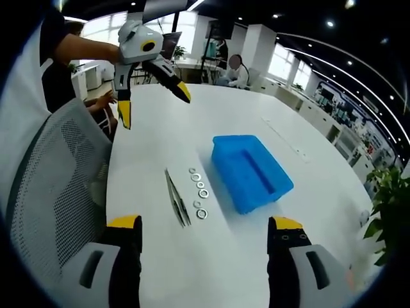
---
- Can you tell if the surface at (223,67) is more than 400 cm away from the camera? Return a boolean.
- False
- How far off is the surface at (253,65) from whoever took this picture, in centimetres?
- Approx. 327.4 cm
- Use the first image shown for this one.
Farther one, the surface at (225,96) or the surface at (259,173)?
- The surface at (225,96)
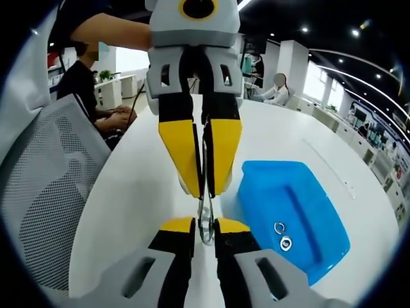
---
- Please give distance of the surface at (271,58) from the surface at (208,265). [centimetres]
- Approx. 500.6 cm
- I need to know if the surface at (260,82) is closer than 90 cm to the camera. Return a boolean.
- False
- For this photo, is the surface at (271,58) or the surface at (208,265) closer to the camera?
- The surface at (208,265)
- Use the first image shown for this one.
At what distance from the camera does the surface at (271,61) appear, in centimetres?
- Approx. 329.4 cm
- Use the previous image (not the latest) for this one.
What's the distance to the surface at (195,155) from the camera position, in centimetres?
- Approx. 31.8 cm
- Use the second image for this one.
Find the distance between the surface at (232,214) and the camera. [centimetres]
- Approx. 16.7 cm
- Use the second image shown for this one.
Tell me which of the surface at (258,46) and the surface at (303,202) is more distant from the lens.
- The surface at (258,46)
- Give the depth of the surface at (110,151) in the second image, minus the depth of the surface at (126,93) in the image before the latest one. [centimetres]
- 6.3 cm
